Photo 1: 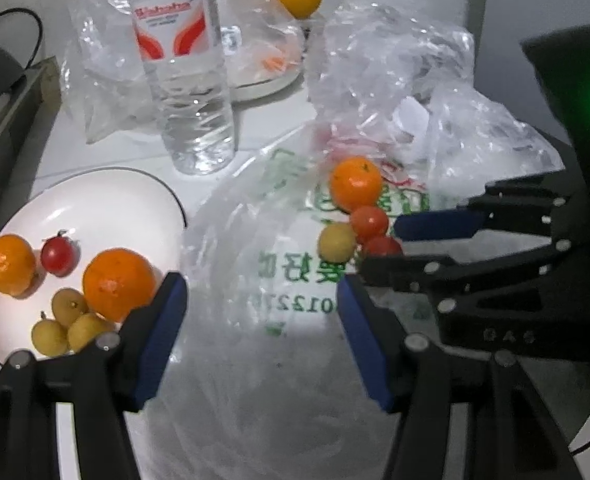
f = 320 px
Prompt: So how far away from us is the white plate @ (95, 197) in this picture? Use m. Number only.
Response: 0.218

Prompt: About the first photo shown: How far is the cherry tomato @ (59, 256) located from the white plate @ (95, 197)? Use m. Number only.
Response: 0.063

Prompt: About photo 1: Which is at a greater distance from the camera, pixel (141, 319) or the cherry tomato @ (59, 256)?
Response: cherry tomato @ (59, 256)

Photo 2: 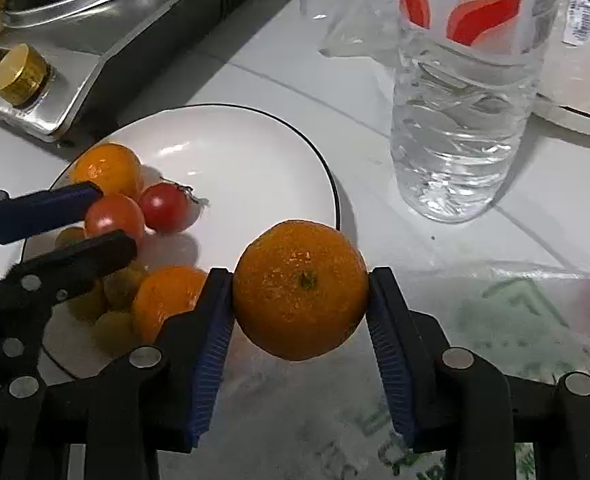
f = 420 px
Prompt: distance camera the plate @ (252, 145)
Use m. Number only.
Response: 0.235

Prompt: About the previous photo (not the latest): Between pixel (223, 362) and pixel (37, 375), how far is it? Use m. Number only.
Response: 0.114

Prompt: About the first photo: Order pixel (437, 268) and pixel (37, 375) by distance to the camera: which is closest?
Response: pixel (37, 375)

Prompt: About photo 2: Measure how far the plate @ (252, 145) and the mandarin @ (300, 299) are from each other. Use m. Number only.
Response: 0.149

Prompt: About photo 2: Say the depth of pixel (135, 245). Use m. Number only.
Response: 0.162

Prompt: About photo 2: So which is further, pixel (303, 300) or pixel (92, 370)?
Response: pixel (92, 370)

